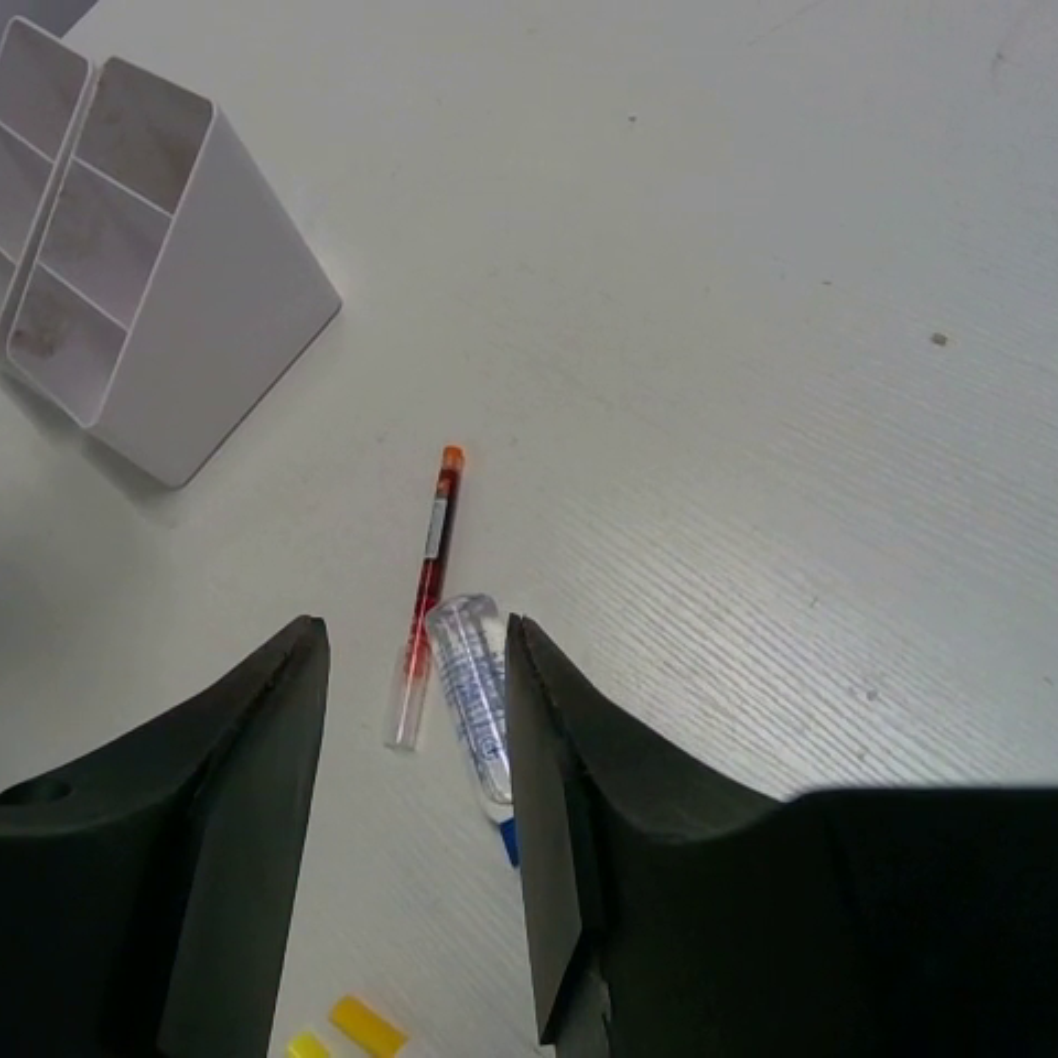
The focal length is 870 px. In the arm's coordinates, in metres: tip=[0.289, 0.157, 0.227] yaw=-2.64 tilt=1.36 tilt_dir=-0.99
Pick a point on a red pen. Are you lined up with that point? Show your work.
Red pen: pixel (404, 717)
Going straight down, the gripper lands at: (611, 821)
Offset right in the picture: about -0.086 m
Offset up in the picture: about 0.046 m
Picture right, in the arm's axes = (cos(yaw), sin(yaw)) = (cos(-2.64), sin(-2.64)) = (-0.877, -0.481)
Picture up, in the arm's axes = (-sin(yaw), cos(yaw)) = (0.481, -0.877)
Move = offset right * picture right + offset up * picture up = -0.086 * (-0.877, -0.481) + 0.046 * (0.481, -0.877) = (0.098, 0.001) m
Target = tip + move = (0.289, 0.157) + (0.098, 0.001) = (0.387, 0.158) m
Length of the move = sqrt(0.098^2 + 0.001^2) = 0.098 m
Lined up (within 0.02 m)? 0.098 >= 0.02, so no
